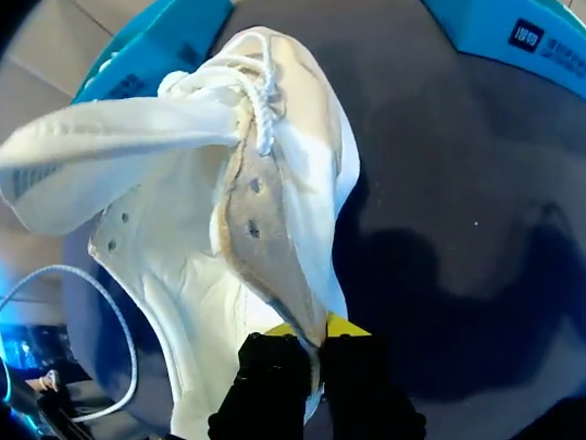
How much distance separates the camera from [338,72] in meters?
0.233

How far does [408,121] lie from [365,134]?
1.92 inches

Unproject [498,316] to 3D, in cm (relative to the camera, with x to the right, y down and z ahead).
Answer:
(19.2, 9.1, 13.6)

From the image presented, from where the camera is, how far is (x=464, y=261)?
0.159m

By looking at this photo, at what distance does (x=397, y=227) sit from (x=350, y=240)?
4.3 cm

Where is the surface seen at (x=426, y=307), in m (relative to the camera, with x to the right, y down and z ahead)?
(0.115, 0.076, 0.164)

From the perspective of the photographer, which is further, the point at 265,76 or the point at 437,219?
the point at 437,219

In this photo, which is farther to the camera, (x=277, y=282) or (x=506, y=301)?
(x=506, y=301)

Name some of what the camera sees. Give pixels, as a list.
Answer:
- tongue (108,156)

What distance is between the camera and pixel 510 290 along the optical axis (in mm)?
136

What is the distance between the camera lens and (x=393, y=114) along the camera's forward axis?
8.02 inches

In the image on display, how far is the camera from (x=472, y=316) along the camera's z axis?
0.482 ft

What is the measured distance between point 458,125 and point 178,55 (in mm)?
399

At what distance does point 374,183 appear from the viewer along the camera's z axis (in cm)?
19.8

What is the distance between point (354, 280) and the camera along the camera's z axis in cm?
18.8

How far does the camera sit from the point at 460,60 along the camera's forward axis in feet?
0.617

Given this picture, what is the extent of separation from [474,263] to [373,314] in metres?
0.106

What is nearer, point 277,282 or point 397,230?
point 277,282
